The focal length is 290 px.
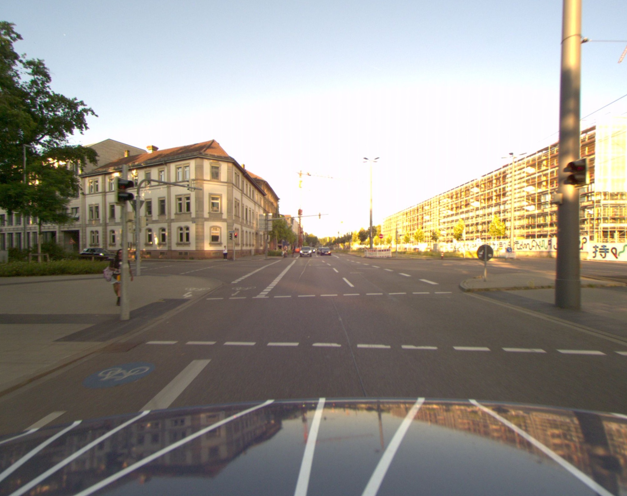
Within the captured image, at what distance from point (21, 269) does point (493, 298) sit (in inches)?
847

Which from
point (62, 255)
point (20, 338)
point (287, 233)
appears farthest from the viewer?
point (287, 233)

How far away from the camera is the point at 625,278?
1246cm

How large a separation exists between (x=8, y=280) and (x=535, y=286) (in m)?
22.4

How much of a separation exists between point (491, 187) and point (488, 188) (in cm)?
138

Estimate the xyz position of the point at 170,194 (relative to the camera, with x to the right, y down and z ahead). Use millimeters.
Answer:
(-17673, -6583, 36668)

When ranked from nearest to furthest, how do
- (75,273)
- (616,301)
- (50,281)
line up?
(616,301)
(50,281)
(75,273)

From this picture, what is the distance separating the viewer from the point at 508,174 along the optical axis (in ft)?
221

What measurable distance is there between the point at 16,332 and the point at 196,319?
10.8 feet

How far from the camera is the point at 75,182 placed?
23.7m

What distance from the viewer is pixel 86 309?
322 inches

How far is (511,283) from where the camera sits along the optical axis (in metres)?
10.2

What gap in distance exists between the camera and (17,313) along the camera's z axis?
7.59 m

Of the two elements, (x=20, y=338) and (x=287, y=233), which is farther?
(x=287, y=233)

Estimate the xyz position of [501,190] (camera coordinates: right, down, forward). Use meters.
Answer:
(47.32, -14.43, 72.51)

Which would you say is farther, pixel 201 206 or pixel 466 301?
pixel 201 206

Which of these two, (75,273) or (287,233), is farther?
(287,233)

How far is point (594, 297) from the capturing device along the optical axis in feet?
25.9

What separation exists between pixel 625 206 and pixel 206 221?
208 ft

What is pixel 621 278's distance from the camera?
12.5 meters

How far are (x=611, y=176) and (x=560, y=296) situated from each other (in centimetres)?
5604

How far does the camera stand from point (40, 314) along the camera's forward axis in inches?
295

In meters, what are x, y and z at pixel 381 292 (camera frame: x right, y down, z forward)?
(2.38, 1.55, 10.15)
